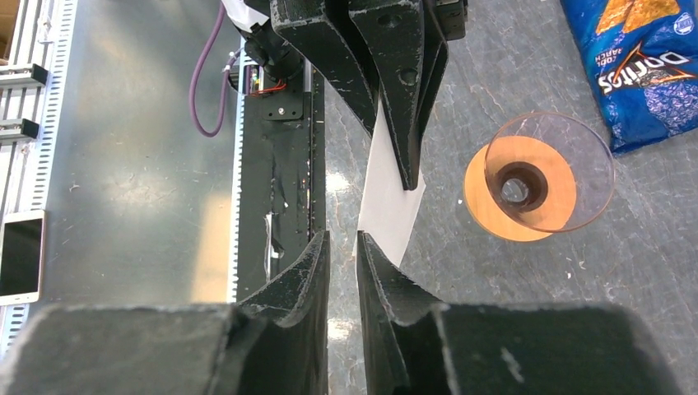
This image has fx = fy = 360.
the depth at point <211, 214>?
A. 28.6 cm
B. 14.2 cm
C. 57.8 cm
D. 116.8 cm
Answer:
C
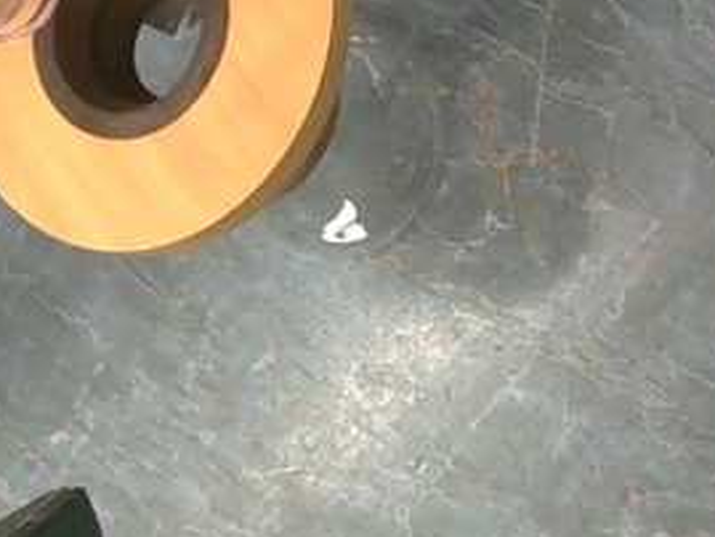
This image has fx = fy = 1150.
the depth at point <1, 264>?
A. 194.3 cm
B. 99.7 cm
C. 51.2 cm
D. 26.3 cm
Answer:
C
